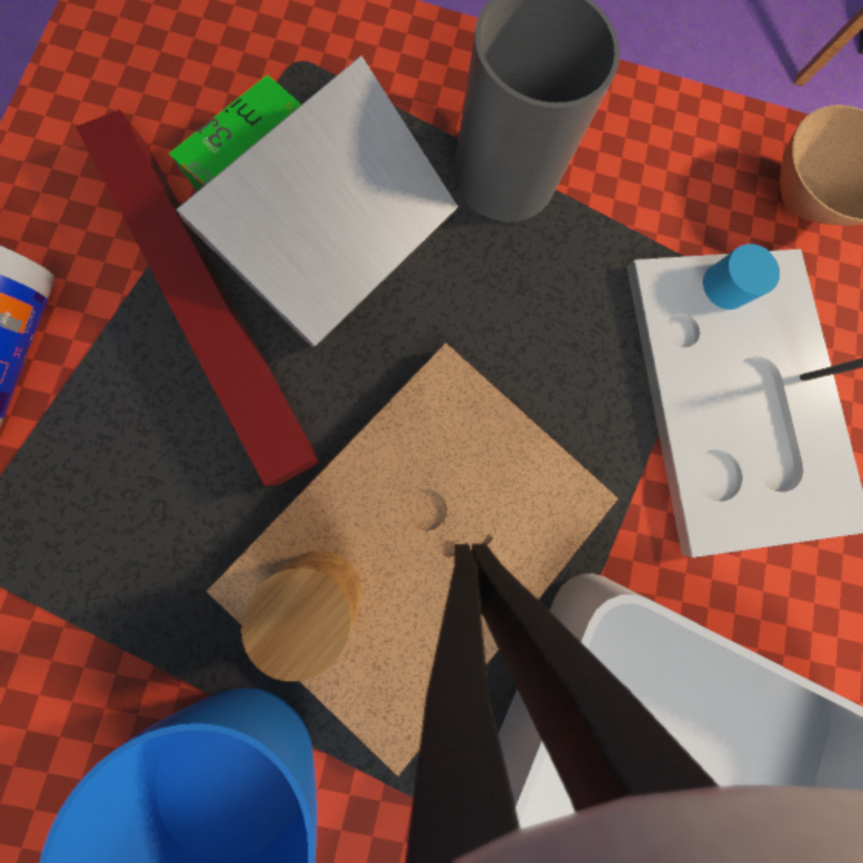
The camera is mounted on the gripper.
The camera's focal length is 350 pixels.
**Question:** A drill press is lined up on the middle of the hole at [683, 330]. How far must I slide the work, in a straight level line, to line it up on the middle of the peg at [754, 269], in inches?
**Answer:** 2 inches

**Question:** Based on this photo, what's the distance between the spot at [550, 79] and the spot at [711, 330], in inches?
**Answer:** 8 inches

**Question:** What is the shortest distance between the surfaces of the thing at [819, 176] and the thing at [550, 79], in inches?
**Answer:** 6 inches

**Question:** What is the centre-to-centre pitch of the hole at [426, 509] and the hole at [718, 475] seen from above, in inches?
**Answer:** 8 inches

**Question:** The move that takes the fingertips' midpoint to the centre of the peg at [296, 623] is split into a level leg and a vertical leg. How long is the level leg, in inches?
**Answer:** 3 inches

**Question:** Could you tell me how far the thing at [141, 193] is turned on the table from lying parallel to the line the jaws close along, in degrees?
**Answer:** 61°

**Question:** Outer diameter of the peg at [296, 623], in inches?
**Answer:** 2 inches

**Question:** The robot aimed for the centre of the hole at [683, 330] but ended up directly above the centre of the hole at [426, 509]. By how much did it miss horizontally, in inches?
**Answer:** 9 inches

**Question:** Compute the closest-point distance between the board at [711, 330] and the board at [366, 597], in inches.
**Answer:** 2 inches

